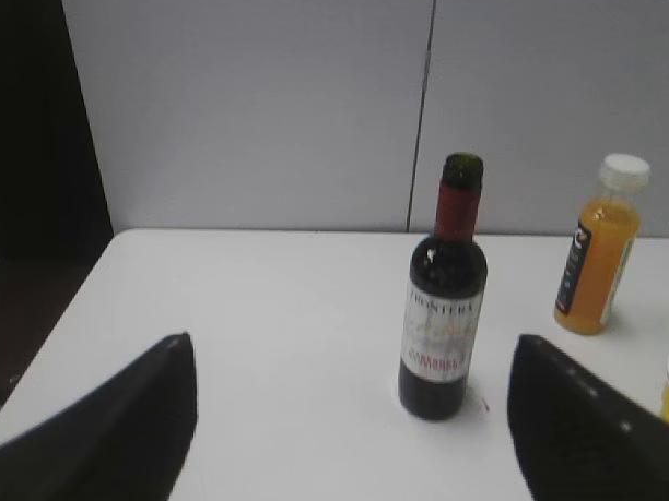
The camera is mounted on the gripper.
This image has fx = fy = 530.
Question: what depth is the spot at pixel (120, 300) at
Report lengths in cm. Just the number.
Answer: 63.5

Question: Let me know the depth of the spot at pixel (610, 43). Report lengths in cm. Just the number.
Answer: 64.2

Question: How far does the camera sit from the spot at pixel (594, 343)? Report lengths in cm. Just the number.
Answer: 57.9

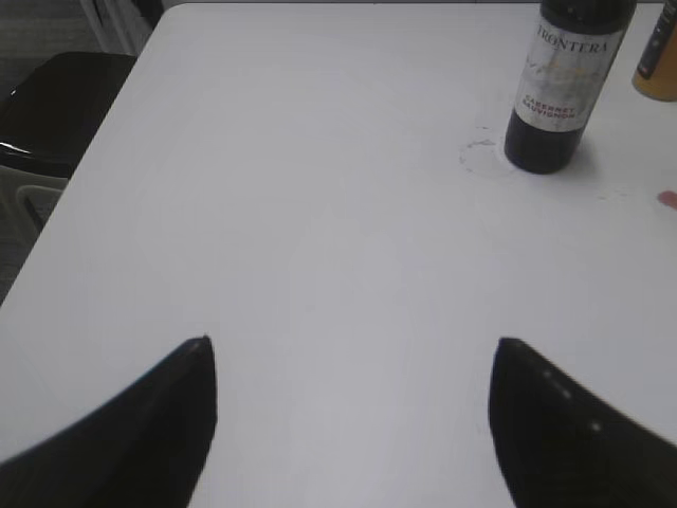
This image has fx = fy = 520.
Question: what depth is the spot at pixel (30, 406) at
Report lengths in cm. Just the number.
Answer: 35.2

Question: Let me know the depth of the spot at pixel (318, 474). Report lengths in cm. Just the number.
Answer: 31.6

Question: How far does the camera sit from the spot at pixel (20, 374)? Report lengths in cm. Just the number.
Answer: 36.8

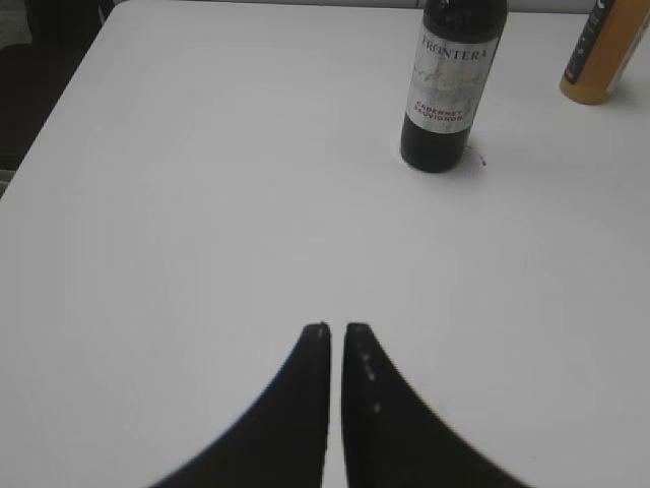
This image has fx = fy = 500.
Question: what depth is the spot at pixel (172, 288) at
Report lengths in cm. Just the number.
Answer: 39.0

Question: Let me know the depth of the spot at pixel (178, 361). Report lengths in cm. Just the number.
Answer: 35.4

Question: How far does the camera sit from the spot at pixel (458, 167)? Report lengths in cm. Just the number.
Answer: 47.8

